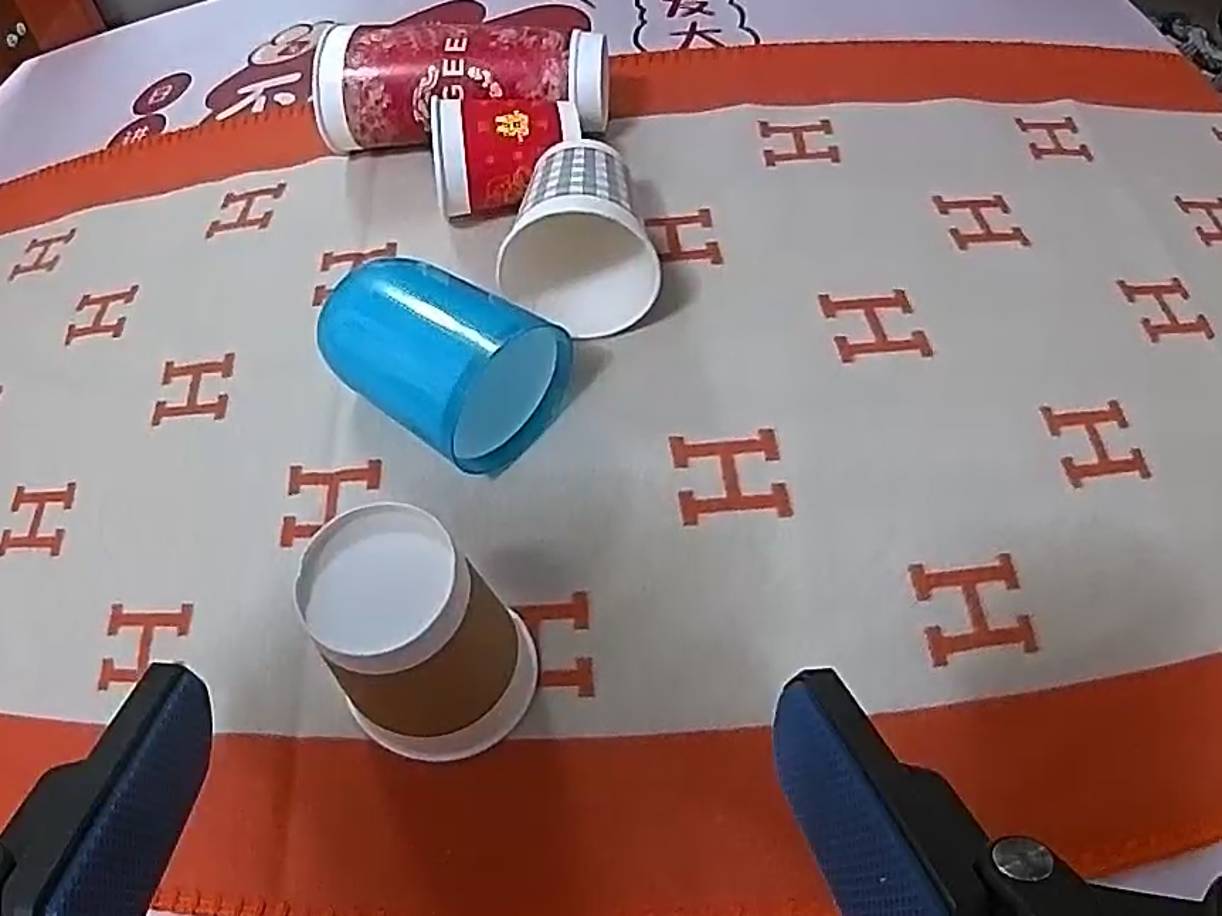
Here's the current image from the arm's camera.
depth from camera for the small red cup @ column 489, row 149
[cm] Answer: 44.4 cm
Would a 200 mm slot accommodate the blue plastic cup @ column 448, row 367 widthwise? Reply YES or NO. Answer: YES
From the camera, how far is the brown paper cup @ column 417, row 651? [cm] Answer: 26.1 cm
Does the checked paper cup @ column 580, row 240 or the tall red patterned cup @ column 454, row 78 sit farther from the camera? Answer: the tall red patterned cup
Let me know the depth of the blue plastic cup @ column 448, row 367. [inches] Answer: 13.8 in
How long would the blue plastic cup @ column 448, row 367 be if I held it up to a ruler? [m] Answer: 0.119 m
